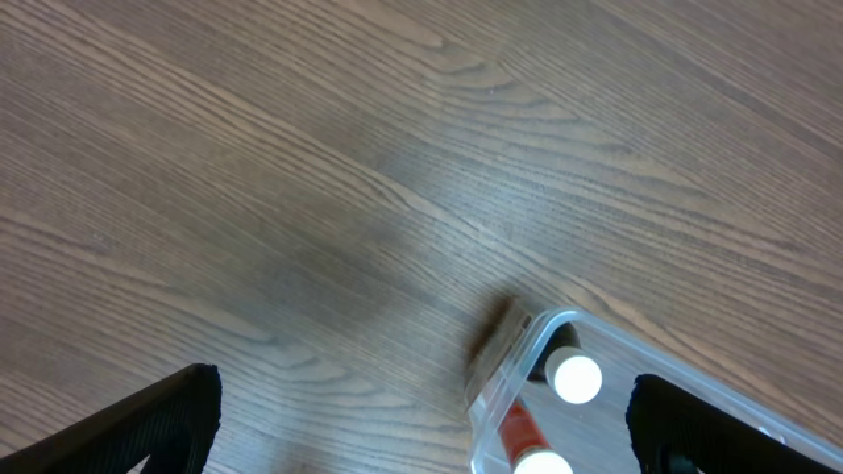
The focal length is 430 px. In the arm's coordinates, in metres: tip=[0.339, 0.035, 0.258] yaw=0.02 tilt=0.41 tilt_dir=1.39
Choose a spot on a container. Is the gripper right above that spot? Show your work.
Container: pixel (584, 427)
Where the gripper would land: (393, 260)
Error right in the picture ≈ 0.172 m
Error up in the picture ≈ -0.149 m
Picture right, in the arm's axes = (cos(yaw), sin(yaw)) = (cos(0.02), sin(0.02)) = (1.000, 0.020)
Picture up, in the arm's axes = (-sin(yaw), cos(yaw)) = (-0.020, 1.000)
Move = error right × picture right + error up × picture up = 0.172 × (1.000, 0.020) + (-0.149) × (-0.020, 1.000) = (0.175, -0.146) m
New position = tip + move = (0.339, 0.035) + (0.175, -0.146) = (0.514, -0.111) m
Distance to move = √(0.175² + (-0.146)²) = 0.228 m
Lined up (within 0.02 m)? 0.228 ≥ 0.02, so no
